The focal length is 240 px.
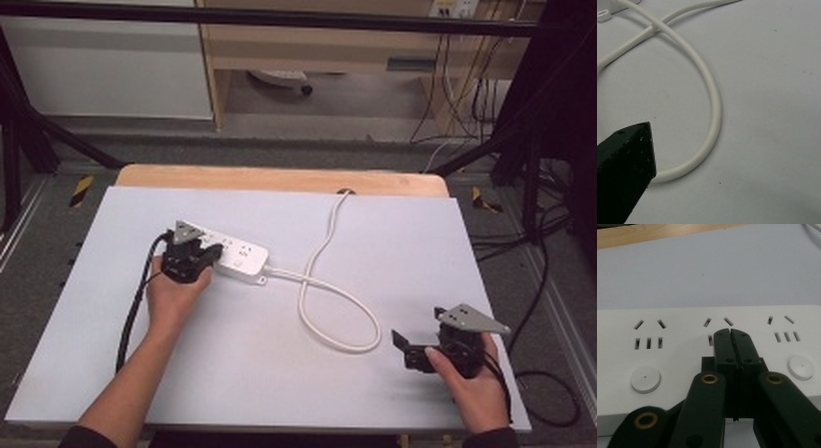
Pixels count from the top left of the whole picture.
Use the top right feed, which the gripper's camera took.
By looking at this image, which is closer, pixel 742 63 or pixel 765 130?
pixel 765 130

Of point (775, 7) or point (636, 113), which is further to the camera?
point (775, 7)

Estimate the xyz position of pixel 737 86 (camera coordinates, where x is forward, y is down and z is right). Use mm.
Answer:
(196, -21, 24)

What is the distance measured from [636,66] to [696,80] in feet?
0.209

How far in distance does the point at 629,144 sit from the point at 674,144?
0.293ft

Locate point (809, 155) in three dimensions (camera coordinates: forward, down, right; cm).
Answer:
(14.5, 2.7, 6.3)

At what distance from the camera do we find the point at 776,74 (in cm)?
19.9

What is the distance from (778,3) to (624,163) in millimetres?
269

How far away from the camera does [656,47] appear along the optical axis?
0.251 meters

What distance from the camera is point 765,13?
26.7 centimetres

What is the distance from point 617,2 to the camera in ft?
0.968

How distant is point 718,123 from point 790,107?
0.055 metres

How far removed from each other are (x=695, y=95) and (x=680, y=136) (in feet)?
0.131

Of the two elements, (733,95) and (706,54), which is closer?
(733,95)

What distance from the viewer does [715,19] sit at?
0.272m

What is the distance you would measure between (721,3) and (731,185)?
22.8 cm

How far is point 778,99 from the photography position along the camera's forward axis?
0.590 ft

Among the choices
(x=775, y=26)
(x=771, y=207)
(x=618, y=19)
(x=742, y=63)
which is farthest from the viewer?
(x=618, y=19)

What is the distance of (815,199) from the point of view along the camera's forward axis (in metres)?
0.127

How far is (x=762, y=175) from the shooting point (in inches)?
5.60

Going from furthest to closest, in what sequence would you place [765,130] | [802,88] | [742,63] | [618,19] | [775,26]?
[618,19] > [775,26] > [742,63] > [802,88] > [765,130]

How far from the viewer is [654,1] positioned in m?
0.324

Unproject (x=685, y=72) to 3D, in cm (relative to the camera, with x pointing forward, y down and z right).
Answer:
(21.8, -3.4, -2.0)
